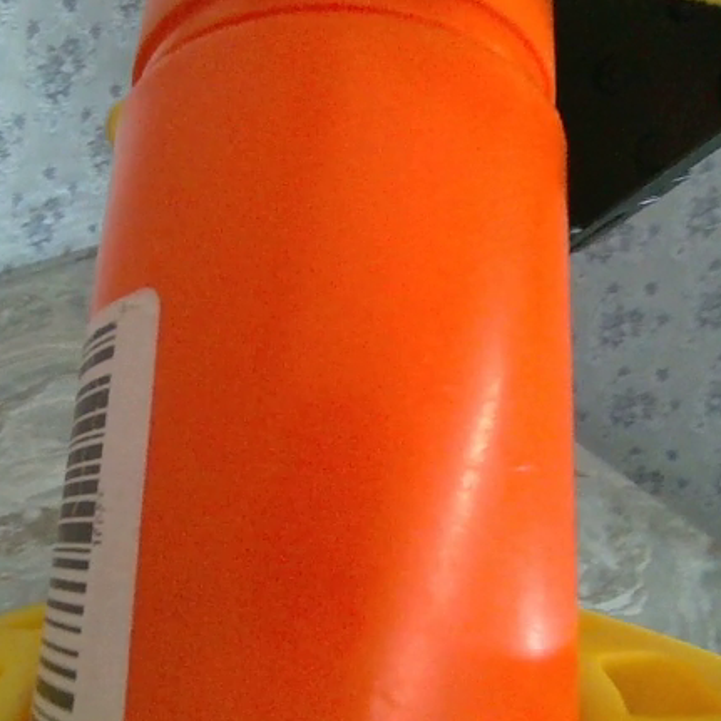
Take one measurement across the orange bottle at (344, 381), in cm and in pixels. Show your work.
True span ≈ 4.7 cm
Edges: (84, 381), (569, 381)
Apparent span = 569 - 84 = 485 px
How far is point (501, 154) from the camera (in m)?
0.060
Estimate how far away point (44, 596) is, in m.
0.355
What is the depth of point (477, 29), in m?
0.062
